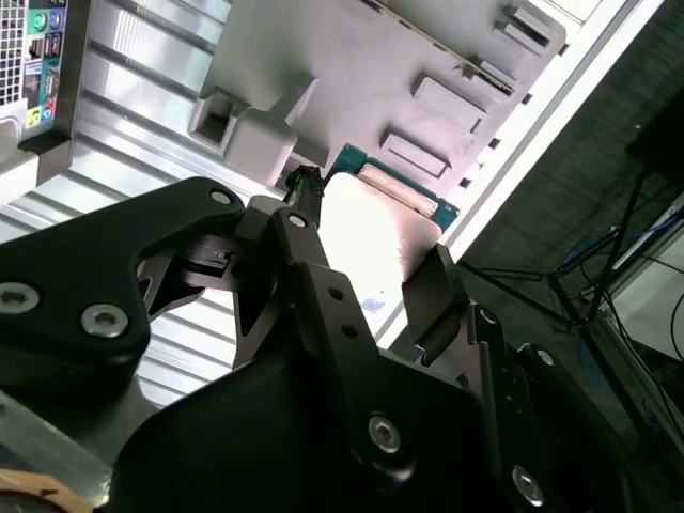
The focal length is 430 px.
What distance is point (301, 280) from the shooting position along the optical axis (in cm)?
8.8

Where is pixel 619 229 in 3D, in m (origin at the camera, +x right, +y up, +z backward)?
(0.755, 0.065, -1.135)

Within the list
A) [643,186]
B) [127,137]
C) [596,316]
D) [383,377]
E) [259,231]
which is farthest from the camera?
[643,186]

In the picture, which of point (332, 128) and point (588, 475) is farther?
point (332, 128)

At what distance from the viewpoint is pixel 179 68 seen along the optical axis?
32.8 cm

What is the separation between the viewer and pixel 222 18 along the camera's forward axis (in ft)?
1.011

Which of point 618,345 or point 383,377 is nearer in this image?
point 383,377

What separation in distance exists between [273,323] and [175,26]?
12.03 inches

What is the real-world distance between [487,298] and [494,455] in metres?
1.443

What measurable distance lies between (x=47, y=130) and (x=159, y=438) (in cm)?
36.8

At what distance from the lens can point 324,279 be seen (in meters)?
0.090

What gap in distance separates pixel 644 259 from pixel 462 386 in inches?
54.43

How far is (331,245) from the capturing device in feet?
0.485

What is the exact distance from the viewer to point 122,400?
0.216 ft

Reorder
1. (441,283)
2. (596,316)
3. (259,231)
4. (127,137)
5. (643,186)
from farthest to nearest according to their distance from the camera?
(643,186), (596,316), (127,137), (441,283), (259,231)

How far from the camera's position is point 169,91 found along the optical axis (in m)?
0.338

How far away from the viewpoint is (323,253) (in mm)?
103

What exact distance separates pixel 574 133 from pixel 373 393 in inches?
50.99

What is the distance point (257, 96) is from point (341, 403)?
0.308 metres

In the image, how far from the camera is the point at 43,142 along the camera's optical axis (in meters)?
0.324

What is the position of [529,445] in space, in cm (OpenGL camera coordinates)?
(3.5, -3.6, -7.8)

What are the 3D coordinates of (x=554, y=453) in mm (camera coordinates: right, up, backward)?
(50, -47, -98)
